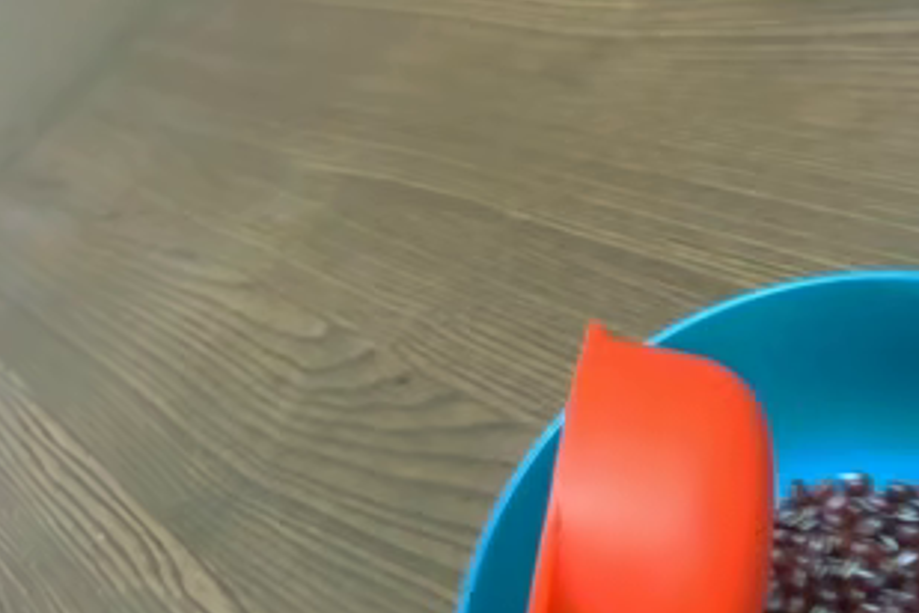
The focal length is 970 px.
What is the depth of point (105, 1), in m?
0.794
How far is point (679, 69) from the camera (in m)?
0.472
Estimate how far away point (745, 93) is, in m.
0.442
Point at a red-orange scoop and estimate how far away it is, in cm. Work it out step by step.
Position in the image: (655, 546)
Opposite edges: (545, 530), (768, 572)
Size in the image = sqrt((768 - 545)**2 + (572 - 530)**2) = 227 px
Physical size ~ 2.9 cm
Depth = focal length * physical size / size in the image = 970 * 2.9 / 227 = 12.4 cm
